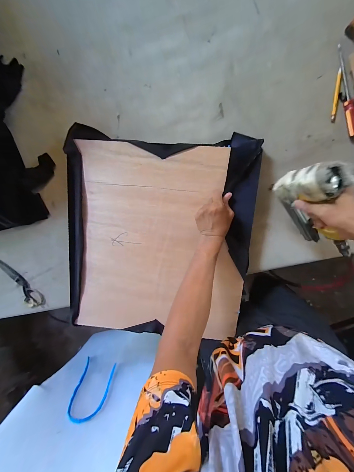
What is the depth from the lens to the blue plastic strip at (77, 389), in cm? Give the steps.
Opposite edges: (89, 358), (67, 415)
True size across the line of sight ≈ 36.9 cm
Apparent size = sqrt((89 - 67)^2 + (415 - 358)^2) = 61 px
Focal length ≈ 190 px
Depth = focal length * true size / apparent size = 190 * 36.9 / 61 = 114.9 cm
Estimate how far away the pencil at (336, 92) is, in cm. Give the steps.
Opposite edges: (340, 68), (332, 123)
True size across the line of sight ≈ 14.0 cm
Apparent size = sqrt((340 - 332)^2 + (123 - 68)^2) = 56 px
Depth = focal length * true size / apparent size = 190 * 14.0 / 56 = 47.5 cm
